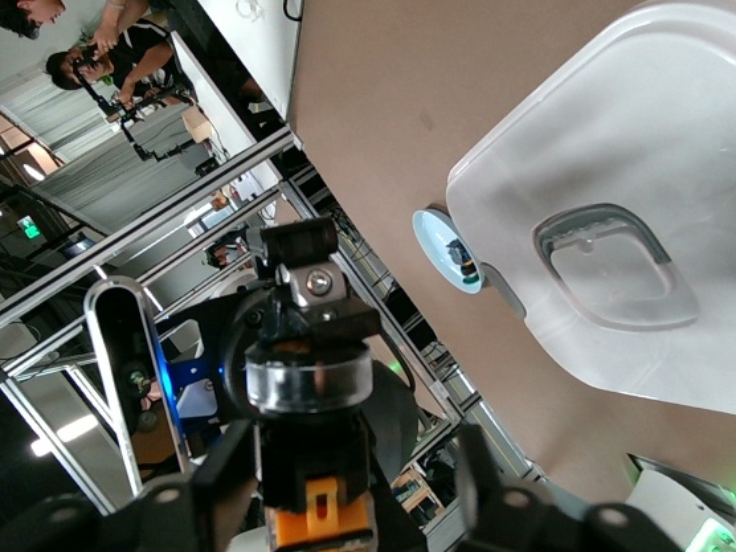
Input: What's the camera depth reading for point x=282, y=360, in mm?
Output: roughly 162 millimeters
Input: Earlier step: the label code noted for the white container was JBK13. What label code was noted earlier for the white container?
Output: The label code noted was JBK13.
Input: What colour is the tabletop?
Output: The tabletop is brownish tan.
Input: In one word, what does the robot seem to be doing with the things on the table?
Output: Manipulation
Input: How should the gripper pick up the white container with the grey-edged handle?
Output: Gently, by its handle
